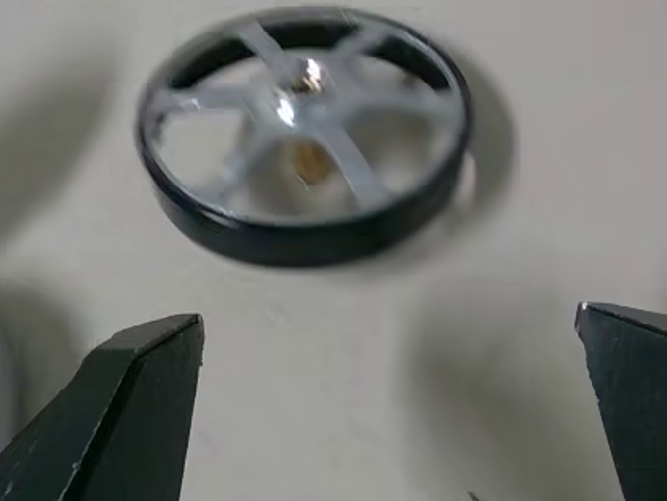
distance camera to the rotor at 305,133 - 16.5 cm.
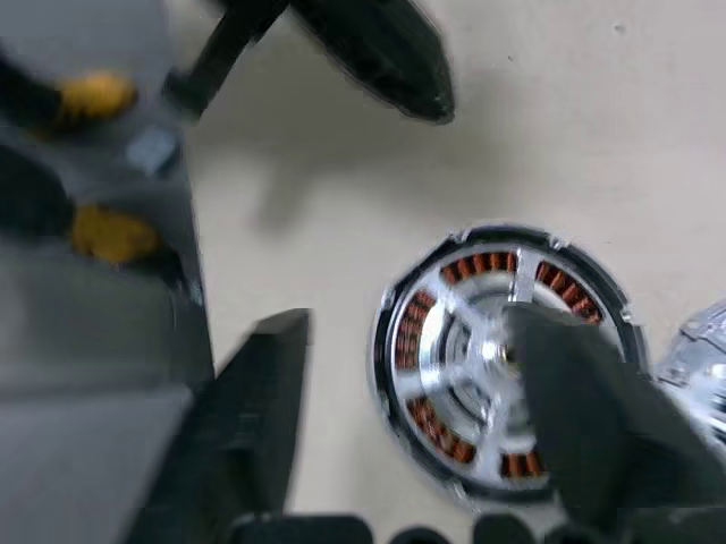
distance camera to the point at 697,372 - 16.1 cm.
